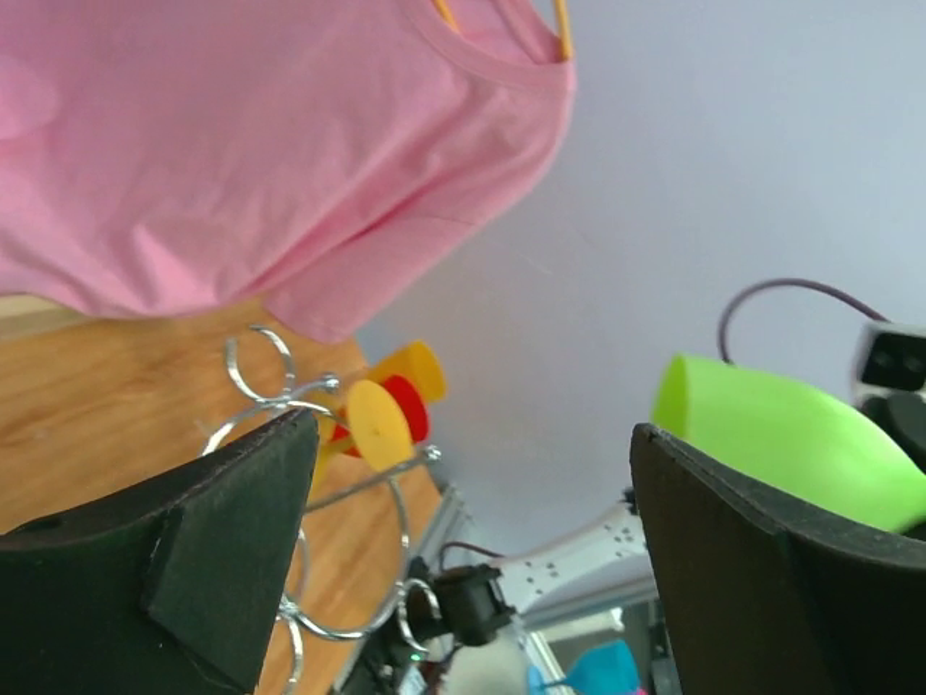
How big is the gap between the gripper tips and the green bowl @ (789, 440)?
approx. 15.0 cm
